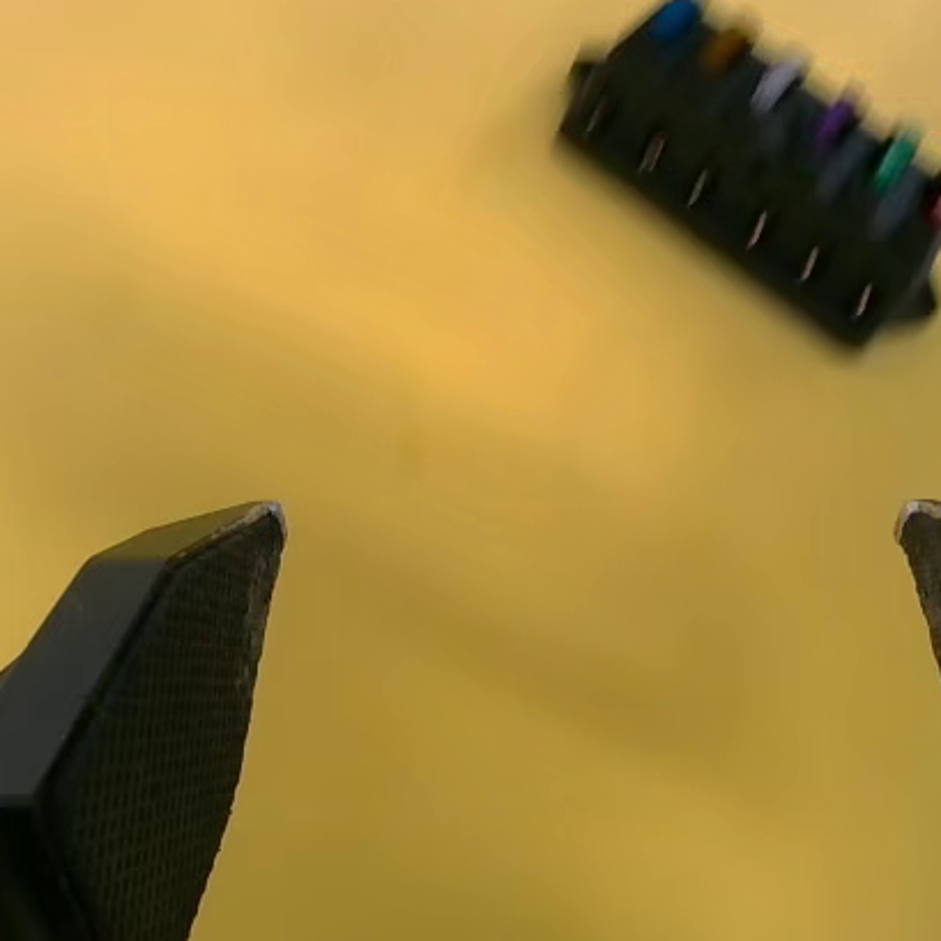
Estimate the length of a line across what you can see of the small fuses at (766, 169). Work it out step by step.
True size: about 4.3 cm
Opposite edges: (711, 244), (823, 93)
Size in the image = sqrt((823 - 711)^2 + (244 - 93)^2) = 188 px
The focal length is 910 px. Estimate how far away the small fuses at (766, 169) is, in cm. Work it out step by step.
Distance from the camera = focal length * true size / size in the image = 910 * 4.3 / 188 = 20.8 cm
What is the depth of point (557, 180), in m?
0.213
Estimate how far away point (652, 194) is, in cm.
21.1
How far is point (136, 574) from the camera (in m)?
0.073
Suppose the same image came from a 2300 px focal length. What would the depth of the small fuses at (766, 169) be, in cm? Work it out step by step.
Distance from the camera = focal length * true size / size in the image = 2300 * 4.3 / 188 = 52.6 cm
